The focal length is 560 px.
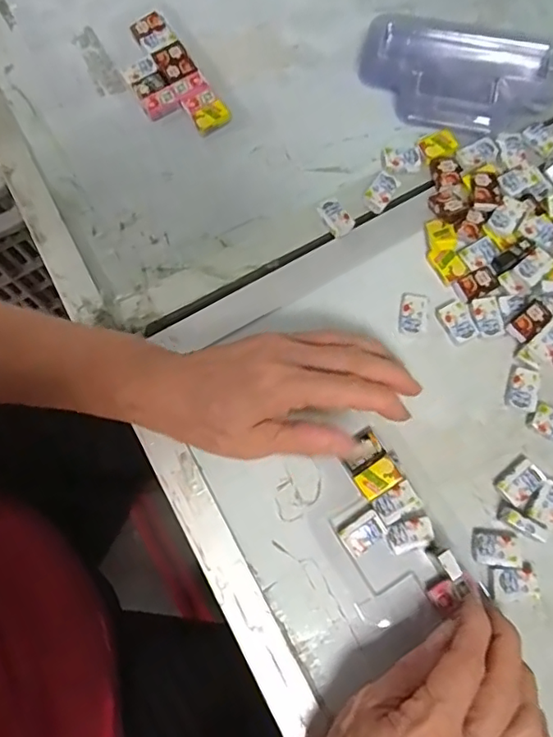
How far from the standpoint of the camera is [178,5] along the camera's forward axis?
0.446 meters

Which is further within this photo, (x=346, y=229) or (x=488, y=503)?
(x=346, y=229)

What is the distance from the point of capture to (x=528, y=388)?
35.1 centimetres

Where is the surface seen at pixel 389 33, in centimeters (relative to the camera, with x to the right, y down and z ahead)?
(8.3, -24.7, 40.7)

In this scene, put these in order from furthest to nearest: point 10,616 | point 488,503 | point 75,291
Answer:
point 75,291, point 488,503, point 10,616

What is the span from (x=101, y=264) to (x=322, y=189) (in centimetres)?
16.6

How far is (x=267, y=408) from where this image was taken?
0.293 m

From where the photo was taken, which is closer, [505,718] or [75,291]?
[505,718]

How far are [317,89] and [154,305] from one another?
0.213 metres

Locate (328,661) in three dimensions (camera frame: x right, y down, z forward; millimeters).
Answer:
(29, 164, 320)

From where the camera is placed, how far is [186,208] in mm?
398

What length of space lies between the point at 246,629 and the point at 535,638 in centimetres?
16.2

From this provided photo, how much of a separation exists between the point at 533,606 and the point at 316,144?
334 millimetres

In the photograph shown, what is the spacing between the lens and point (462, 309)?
1.200 feet

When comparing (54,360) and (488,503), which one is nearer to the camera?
(54,360)

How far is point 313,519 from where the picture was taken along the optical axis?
1.119ft

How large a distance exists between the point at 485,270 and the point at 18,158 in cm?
34.9

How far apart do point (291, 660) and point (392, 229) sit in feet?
0.912

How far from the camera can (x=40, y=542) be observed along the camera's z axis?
0.346m

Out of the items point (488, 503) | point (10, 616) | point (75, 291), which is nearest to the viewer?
point (10, 616)

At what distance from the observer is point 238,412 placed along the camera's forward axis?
0.963 feet

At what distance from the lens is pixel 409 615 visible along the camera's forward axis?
32.4 centimetres

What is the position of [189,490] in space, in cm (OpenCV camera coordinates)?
(-5.3, 7.4, 34.4)
